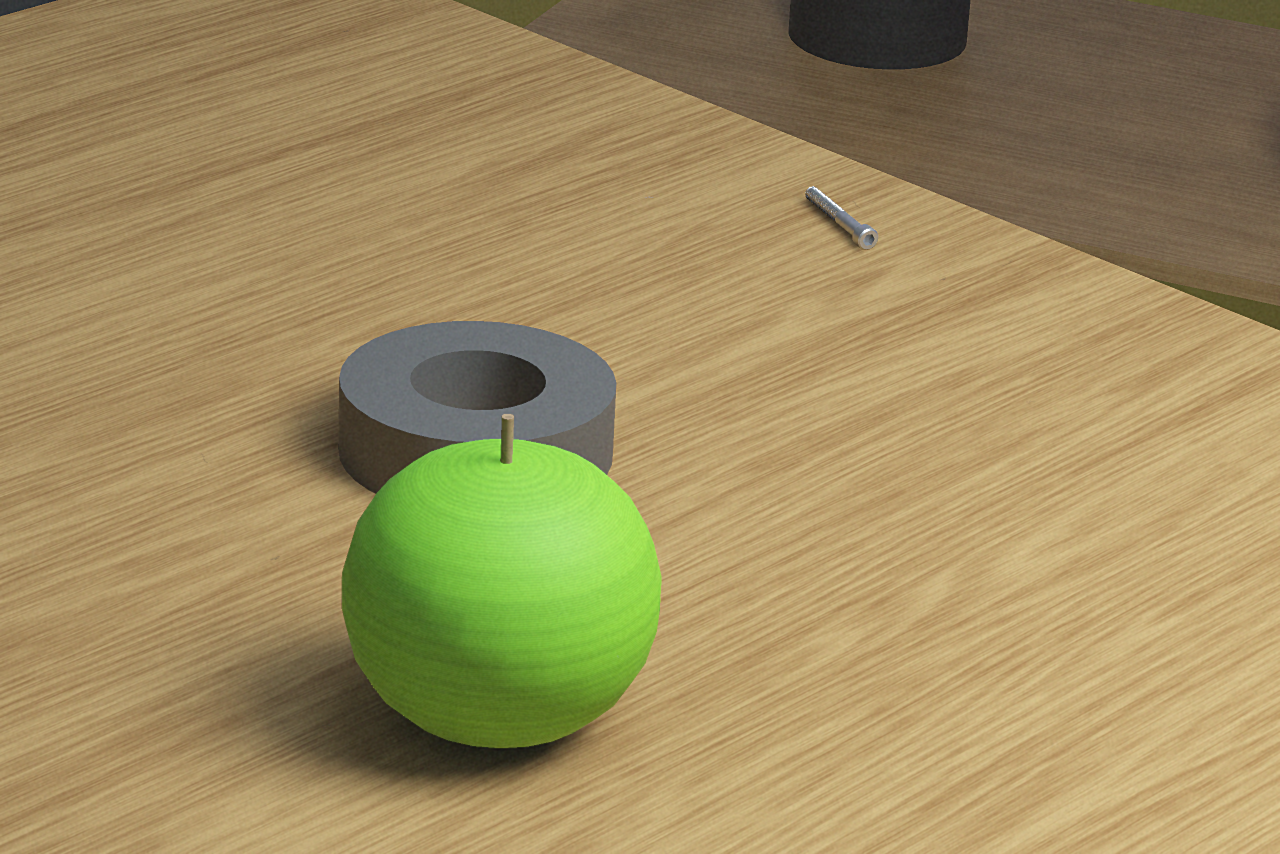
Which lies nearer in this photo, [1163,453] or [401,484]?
[401,484]

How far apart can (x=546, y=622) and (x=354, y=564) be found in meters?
0.044

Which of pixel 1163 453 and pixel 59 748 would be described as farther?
pixel 1163 453

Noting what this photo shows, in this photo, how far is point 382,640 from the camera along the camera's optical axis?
784mm

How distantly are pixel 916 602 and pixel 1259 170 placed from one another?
93.8cm

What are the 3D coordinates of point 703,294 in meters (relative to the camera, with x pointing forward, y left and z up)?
(1.014, -0.016, 0.034)

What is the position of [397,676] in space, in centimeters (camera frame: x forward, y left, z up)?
(78.6, 4.9, -5.0)

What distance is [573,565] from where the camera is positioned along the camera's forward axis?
777 millimetres

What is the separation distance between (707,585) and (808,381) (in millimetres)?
110

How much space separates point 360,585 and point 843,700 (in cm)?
11.2

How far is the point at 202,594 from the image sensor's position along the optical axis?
0.861 metres

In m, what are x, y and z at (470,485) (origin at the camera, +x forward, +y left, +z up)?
(0.785, 0.034, -0.012)

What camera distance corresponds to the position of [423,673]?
30.72 inches

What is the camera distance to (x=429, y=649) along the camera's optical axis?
77.7 centimetres

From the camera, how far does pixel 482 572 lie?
2.538 ft

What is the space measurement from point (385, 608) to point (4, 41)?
16.54 inches

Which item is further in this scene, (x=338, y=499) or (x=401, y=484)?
(x=338, y=499)

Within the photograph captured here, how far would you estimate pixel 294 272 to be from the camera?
3.329 ft

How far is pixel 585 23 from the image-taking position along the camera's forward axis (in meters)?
1.898

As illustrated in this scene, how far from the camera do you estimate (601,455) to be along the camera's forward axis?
2.998ft

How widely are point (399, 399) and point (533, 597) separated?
0.145m
